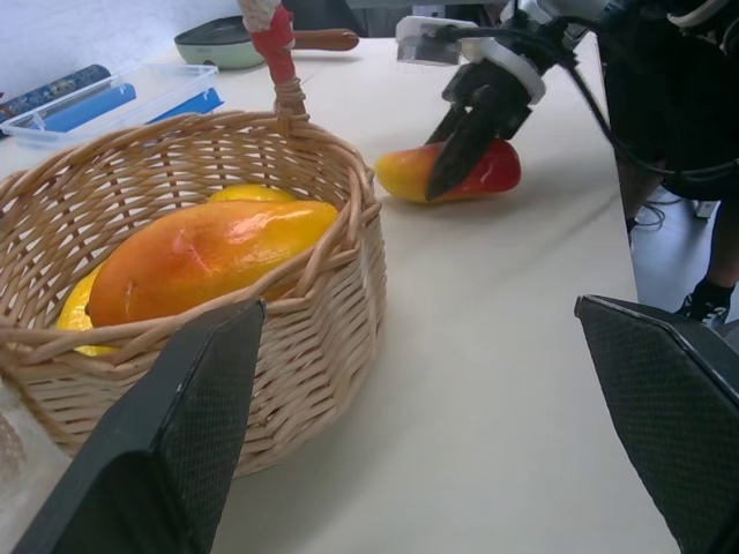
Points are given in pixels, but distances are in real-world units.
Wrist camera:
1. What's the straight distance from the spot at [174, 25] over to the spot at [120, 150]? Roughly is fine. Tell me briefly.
Just about 74 centimetres.
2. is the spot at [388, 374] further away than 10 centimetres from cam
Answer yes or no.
Yes.
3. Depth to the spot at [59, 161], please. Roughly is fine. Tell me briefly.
I'd say 25 centimetres.
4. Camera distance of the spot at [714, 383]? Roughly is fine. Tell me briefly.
6 centimetres.
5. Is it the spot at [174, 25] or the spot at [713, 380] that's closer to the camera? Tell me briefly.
The spot at [713, 380], I think.
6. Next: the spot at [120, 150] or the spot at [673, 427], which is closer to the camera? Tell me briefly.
The spot at [673, 427].
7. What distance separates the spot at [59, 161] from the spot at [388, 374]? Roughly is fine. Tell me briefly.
Approximately 21 centimetres.
